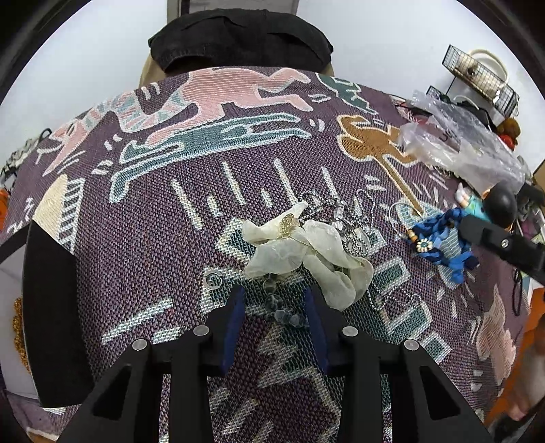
What's the z-distance of the surface at (202, 90) from the camera in millimeters?
237mm
How far off is the surface at (356, 311) from whoever took this picture in millimeters?
129mm
What distance separates the surface at (235, 204) from the camera in millimeters?
158mm
Does the gap between the lens and the surface at (183, 317) exceed 200mm?
nope
